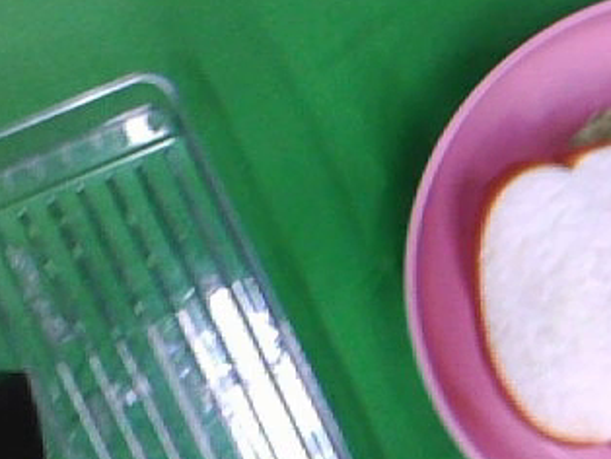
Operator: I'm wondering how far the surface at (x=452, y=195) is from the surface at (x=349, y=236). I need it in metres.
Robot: 0.04
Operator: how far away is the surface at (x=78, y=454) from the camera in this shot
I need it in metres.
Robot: 0.36
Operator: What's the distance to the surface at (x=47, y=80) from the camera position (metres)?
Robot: 0.36
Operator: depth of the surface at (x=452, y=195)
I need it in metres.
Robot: 0.34
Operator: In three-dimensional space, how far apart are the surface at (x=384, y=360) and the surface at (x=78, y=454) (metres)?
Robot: 0.11
